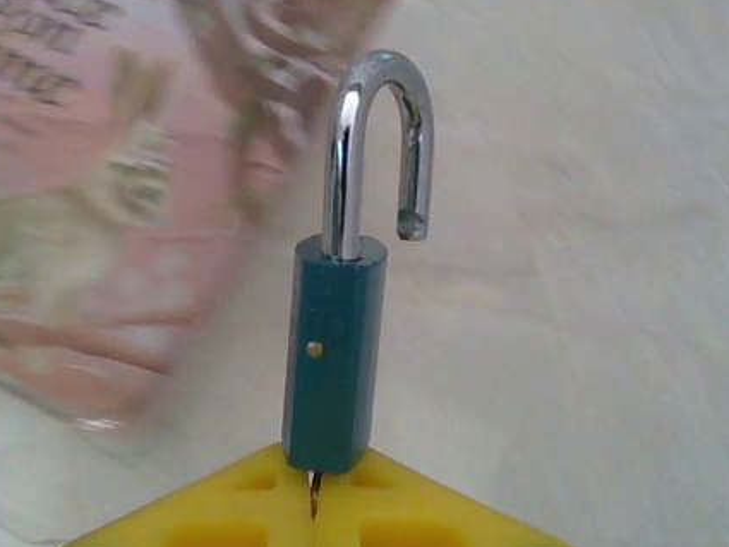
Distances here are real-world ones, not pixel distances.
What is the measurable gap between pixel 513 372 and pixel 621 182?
4.30 inches

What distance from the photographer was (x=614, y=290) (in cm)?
29.5

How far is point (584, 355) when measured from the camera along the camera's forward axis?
282 mm

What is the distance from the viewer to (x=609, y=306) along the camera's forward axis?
0.959 ft

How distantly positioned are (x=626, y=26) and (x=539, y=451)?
0.736ft

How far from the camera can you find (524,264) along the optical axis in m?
0.289

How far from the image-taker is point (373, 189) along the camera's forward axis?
285 mm

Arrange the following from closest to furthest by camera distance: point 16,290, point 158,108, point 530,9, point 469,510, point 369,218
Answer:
point 469,510 → point 16,290 → point 158,108 → point 369,218 → point 530,9

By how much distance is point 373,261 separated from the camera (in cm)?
7.6

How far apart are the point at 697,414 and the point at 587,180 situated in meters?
0.106

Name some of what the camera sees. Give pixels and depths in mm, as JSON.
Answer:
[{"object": "teal padlock", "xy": [333, 347], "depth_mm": 76}]

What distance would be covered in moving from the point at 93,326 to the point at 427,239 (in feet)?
0.517

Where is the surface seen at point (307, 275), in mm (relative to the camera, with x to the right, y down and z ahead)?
(-6, 0, 75)

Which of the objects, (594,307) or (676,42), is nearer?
(594,307)

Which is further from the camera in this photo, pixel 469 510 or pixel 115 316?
pixel 115 316

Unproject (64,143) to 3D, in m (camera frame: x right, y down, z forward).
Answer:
(-0.079, -0.034, 0.169)

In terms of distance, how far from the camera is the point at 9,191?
0.162 meters

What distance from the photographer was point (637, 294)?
0.976 ft
